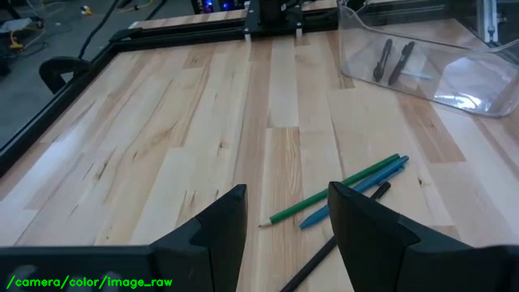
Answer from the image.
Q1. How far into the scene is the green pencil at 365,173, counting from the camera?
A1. 285 mm

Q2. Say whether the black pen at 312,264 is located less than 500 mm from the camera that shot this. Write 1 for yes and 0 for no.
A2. 1

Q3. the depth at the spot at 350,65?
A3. 406 mm

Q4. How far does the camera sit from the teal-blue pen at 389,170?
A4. 281 mm

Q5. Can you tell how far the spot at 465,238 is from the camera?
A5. 228 mm

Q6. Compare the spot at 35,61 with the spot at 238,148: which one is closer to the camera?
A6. the spot at 238,148

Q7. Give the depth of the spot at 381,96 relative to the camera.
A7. 379 mm

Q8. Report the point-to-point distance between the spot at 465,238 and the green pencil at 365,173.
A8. 101 mm

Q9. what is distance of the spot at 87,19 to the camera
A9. 3684 mm

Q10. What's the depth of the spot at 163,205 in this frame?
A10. 291 mm

